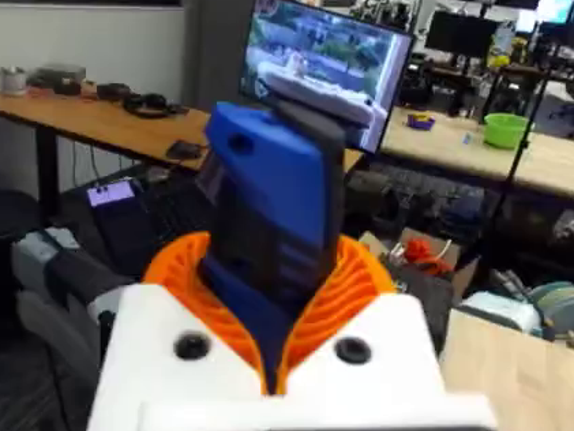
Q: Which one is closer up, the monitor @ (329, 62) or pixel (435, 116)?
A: the monitor @ (329, 62)
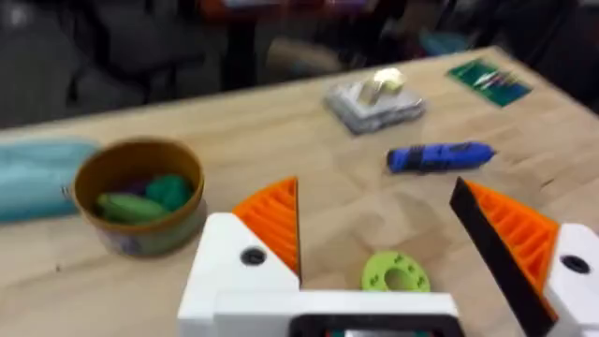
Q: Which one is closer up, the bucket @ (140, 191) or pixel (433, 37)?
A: the bucket @ (140, 191)
